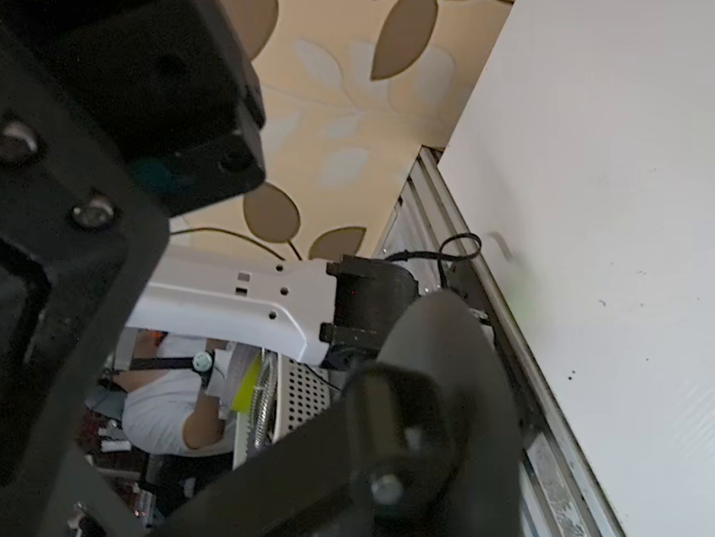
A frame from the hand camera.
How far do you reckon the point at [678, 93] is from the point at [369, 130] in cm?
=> 40.9
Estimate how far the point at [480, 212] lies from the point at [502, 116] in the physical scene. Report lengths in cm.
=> 9.2
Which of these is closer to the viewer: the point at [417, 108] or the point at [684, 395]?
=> point at [684, 395]
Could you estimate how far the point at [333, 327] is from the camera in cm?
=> 42.6
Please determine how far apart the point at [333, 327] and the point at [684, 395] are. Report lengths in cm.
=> 23.1
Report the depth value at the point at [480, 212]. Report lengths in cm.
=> 56.1
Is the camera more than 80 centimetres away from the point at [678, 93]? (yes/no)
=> No.
